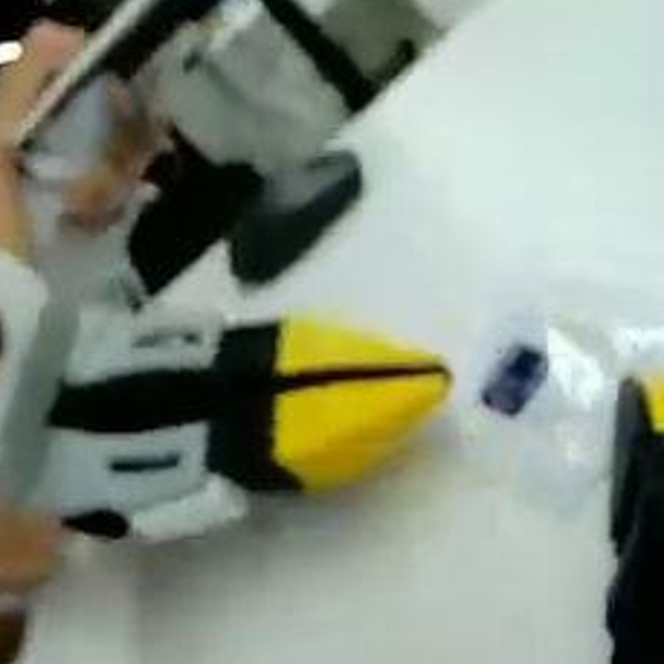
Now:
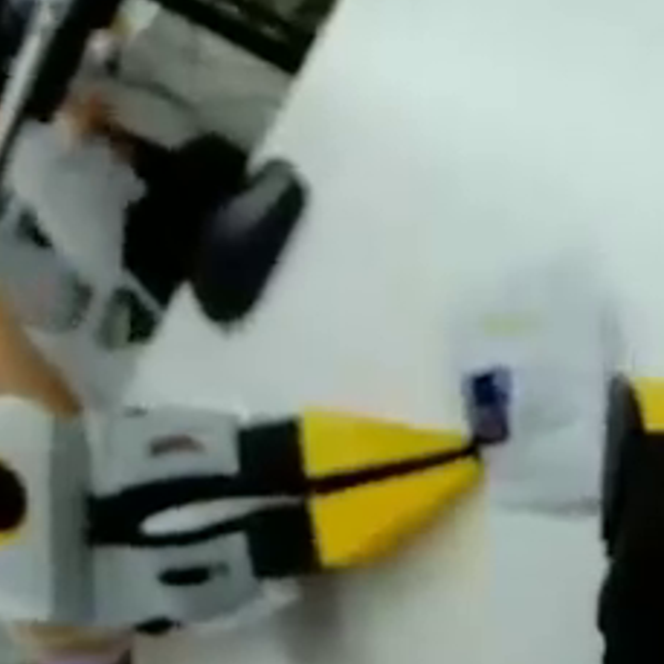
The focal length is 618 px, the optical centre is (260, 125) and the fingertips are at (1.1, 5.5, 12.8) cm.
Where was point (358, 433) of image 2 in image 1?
[338, 340]
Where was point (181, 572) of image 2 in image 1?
[132, 460]
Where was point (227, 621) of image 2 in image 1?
[168, 513]
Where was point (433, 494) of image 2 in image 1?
[397, 406]
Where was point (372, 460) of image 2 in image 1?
[343, 363]
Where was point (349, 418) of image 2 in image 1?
[334, 329]
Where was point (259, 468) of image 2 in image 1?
[233, 364]
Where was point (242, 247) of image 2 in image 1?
[285, 222]
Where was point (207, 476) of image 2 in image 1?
[181, 370]
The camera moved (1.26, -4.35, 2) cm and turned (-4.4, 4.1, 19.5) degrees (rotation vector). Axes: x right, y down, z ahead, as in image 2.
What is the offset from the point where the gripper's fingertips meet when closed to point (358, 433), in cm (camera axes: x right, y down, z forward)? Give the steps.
Same point in image 1: (338, 340)
Lens distortion: too large to triangulate
Depth ≈ 16.1 cm
Right of the camera ≈ 2.8 cm
Down from the camera ≈ 8.9 cm
From the fingertips = (right, down, depth) - fingertips = (2.8, 8.9, 16.1) - (1.1, 5.5, 12.8) = (1.7, 3.4, 3.3) cm
Would closing now pinch that exact spot? no
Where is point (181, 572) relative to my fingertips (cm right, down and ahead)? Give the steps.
Same point in image 1: (132, 460)
Lens distortion: too large to triangulate
Depth ≈ 15.4 cm
Right of the camera ≈ -2.5 cm
Down from the camera ≈ 13.9 cm
From the fingertips = (right, down, depth) - fingertips = (-2.5, 13.9, 15.4) - (1.1, 5.5, 12.8) = (-3.6, 8.4, 2.6) cm
Would closing now pinch that exact spot? no
